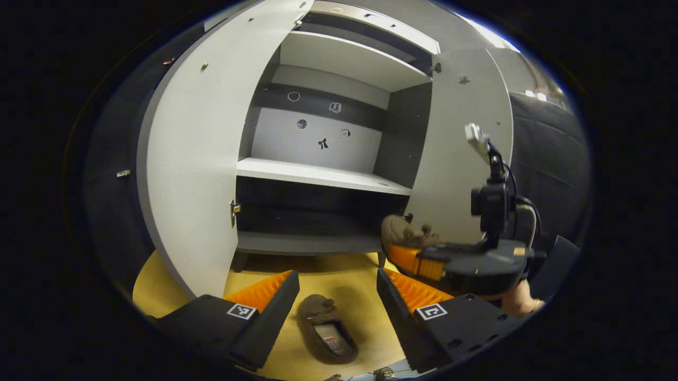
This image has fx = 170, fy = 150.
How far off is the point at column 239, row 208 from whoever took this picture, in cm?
33 cm.
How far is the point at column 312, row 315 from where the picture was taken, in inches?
11 in.
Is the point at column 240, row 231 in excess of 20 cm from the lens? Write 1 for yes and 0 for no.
1
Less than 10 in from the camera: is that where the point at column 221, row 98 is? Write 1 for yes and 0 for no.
1
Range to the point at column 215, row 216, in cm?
21 cm.
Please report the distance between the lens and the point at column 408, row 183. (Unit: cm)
50 cm.
